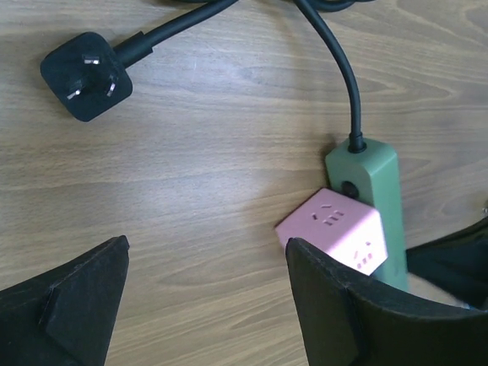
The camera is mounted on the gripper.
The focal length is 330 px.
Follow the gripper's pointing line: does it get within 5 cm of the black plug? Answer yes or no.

no

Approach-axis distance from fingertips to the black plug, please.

Counting only the direction the gripper points, the black plug is ahead of the jaw tips by 6.3 cm.

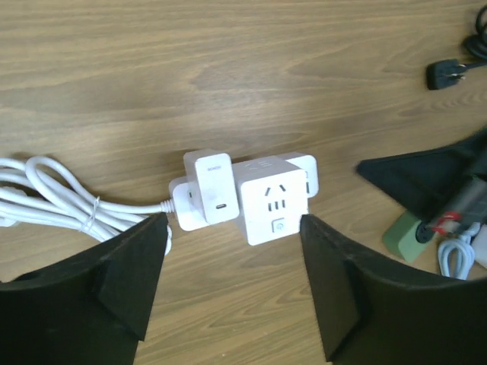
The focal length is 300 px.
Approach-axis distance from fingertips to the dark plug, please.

Counting only the direction the gripper points, the dark plug is ahead of the jaw tips by 27.4 cm.

